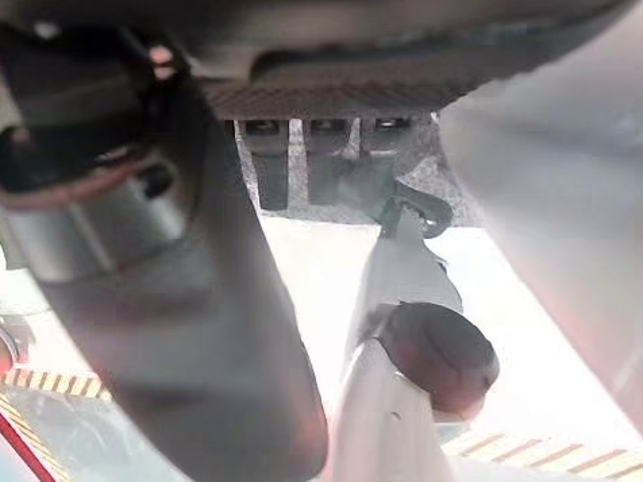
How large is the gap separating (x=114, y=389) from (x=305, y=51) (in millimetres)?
67

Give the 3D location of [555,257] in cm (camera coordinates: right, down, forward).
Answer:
(10.0, 0.7, 18.6)

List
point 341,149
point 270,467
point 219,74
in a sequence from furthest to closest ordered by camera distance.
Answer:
point 341,149, point 270,467, point 219,74

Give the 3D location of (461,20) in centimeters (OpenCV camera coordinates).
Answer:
(1.9, -3.0, 5.8)

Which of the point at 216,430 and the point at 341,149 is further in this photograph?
the point at 341,149

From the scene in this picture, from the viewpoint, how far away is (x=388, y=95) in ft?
0.248

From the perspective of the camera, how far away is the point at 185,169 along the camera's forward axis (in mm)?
62

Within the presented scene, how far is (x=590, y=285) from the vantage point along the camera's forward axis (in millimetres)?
190

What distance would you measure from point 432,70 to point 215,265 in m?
0.048

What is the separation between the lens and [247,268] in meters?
0.076

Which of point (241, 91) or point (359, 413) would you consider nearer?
point (241, 91)

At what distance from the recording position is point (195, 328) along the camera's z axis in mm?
72

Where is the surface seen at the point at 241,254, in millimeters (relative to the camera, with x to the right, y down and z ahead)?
(-15, 3, 74)

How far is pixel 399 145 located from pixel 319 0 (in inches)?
2.91

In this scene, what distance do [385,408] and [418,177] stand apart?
489 mm

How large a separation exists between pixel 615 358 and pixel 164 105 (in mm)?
206

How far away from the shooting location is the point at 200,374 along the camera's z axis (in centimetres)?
7.7

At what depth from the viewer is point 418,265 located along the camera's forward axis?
517 mm

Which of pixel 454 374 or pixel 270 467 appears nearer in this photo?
pixel 270 467

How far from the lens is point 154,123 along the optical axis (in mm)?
57

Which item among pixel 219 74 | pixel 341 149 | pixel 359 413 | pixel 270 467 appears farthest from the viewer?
pixel 359 413

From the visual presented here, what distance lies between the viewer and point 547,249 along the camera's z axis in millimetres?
188

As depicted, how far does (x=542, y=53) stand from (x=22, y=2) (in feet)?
0.240
